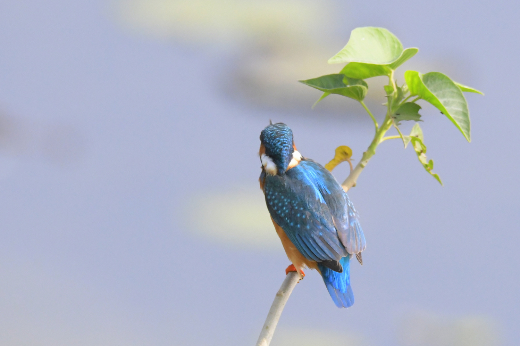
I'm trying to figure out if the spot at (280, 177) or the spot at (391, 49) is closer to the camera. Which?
the spot at (391, 49)
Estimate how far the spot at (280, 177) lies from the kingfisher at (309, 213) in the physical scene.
3.4 centimetres
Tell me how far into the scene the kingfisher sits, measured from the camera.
44.8 centimetres
